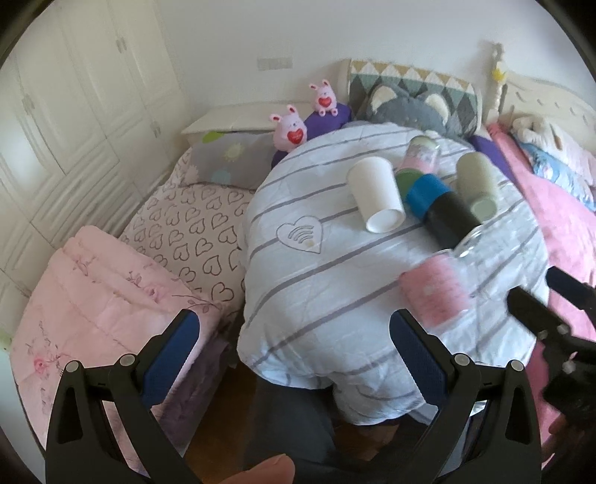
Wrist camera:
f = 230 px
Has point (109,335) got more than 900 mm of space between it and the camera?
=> no
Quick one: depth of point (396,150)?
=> 418 mm
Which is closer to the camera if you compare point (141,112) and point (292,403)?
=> point (292,403)
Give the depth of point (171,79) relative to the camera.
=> 1362 mm
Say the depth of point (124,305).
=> 495 mm
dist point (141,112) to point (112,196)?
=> 685 mm
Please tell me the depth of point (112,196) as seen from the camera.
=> 1287 mm
